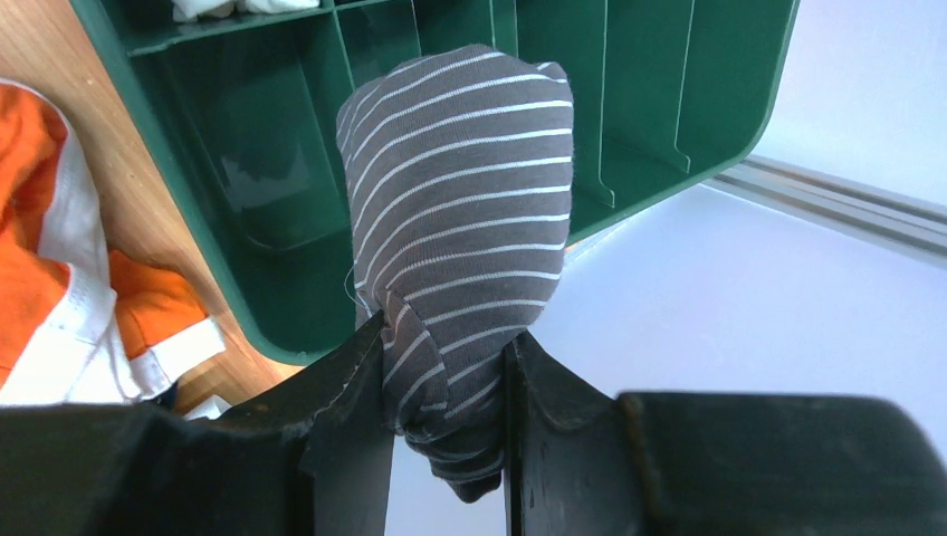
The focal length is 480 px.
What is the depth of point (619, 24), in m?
0.263
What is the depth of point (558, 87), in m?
0.112
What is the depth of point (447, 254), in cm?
10.9
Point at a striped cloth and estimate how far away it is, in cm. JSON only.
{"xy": [455, 128], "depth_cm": 11.0}
